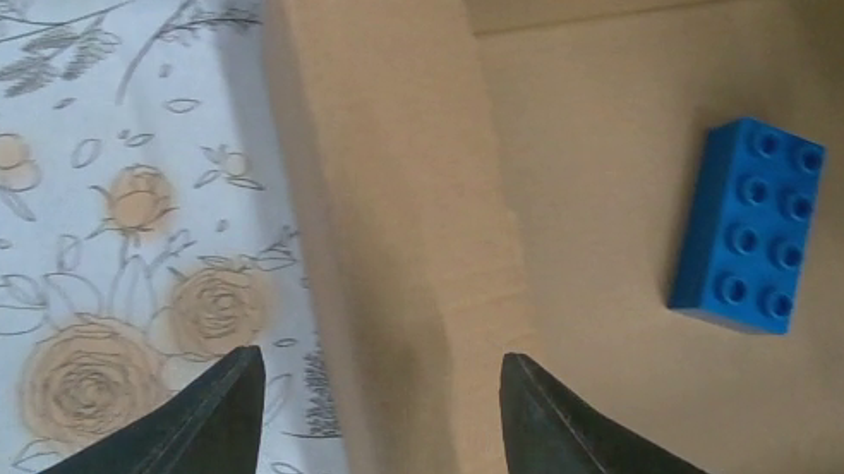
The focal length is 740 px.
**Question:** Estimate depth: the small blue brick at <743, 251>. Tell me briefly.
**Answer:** It's roughly 0.230 meters from the lens.

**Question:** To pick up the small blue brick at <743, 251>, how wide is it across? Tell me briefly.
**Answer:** Probably around 0.037 meters.

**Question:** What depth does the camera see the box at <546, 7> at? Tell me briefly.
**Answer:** 0.228 meters from the camera.

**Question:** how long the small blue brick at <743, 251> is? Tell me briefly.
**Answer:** About 0.065 meters, I think.

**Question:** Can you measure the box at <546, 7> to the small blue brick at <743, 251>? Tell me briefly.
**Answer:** Close to 0.098 meters.

